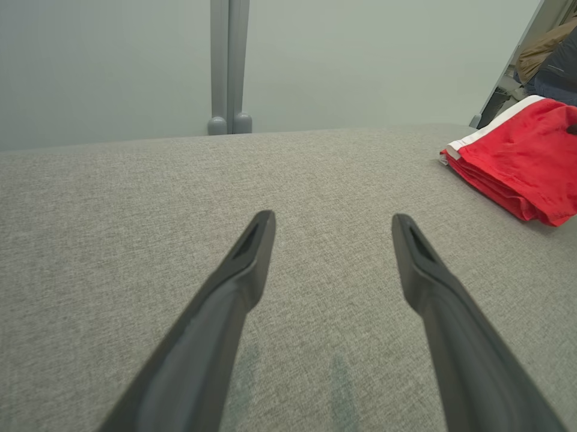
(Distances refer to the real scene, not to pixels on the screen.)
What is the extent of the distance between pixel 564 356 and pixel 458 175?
8.47 inches

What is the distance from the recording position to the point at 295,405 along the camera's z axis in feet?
0.438

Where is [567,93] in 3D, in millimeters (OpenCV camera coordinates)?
(1578, -695, 1407)

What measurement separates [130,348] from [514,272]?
26.7cm

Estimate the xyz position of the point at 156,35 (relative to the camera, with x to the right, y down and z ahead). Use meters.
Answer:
(-0.212, -0.293, 0.478)

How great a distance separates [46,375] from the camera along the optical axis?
13.1 cm

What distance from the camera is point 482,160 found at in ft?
1.018

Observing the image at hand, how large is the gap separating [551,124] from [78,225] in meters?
0.457

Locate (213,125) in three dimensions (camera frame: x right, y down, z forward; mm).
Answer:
(-153, -189, 617)

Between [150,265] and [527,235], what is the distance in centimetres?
32.3

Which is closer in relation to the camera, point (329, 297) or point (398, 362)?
point (398, 362)

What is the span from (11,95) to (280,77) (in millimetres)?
449

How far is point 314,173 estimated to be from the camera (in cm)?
28.0

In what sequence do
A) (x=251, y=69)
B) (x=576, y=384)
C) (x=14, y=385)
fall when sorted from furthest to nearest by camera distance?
(x=251, y=69) > (x=576, y=384) > (x=14, y=385)

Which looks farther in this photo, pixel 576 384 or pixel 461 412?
pixel 576 384

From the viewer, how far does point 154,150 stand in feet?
0.931

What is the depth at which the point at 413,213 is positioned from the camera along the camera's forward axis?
250 millimetres

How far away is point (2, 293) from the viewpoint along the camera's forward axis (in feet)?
0.505

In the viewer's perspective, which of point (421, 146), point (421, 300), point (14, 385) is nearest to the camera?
point (421, 300)

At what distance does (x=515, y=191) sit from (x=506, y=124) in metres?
0.115

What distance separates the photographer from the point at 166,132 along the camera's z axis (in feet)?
1.940

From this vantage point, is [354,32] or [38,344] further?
[354,32]

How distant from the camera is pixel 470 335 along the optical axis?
58 millimetres
